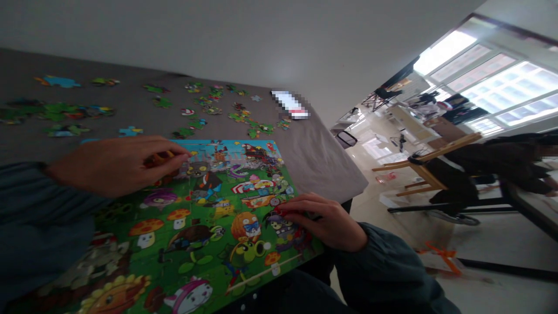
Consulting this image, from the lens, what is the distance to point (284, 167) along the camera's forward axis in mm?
305

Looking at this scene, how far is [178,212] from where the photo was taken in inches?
7.41

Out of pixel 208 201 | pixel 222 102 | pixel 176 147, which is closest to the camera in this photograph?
pixel 176 147

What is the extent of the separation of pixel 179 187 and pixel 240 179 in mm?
89

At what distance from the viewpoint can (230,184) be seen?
0.239 m

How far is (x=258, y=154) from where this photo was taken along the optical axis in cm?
30.6

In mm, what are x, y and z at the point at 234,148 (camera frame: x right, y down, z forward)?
(-100, -25, 287)

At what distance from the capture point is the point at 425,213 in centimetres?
176.2

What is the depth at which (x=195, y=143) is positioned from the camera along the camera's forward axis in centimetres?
26.5

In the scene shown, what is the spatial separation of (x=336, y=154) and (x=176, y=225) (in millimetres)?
395

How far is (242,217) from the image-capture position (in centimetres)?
21.4

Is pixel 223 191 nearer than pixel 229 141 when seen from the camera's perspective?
Yes

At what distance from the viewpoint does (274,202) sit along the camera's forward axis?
248mm

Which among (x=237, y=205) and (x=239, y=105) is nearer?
(x=237, y=205)

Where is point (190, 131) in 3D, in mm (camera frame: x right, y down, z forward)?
(-180, -67, 272)

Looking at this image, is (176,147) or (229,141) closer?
(176,147)

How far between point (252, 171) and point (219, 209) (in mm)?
101

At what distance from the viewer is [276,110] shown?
42.2 centimetres

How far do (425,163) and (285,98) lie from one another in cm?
173.9

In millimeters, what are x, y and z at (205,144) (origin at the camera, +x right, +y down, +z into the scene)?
(-149, -35, 269)

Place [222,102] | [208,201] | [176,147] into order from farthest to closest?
[222,102]
[208,201]
[176,147]

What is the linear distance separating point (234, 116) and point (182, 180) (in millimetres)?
224

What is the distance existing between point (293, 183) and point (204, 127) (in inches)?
9.53
